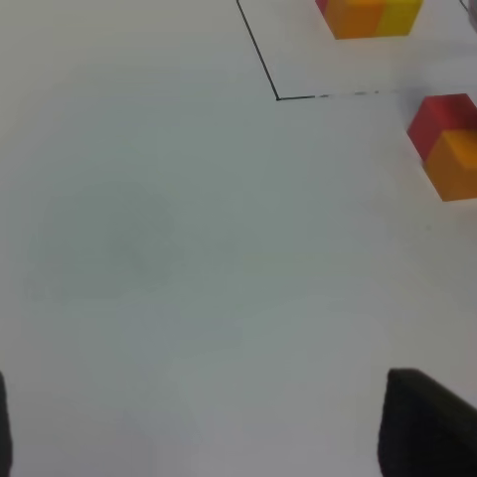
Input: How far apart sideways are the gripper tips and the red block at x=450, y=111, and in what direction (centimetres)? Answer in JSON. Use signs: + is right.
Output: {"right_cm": 21.0}
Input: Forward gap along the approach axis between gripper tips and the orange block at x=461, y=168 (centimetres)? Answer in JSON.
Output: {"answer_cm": 33.4}
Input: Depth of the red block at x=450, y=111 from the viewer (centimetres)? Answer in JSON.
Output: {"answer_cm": 48.5}
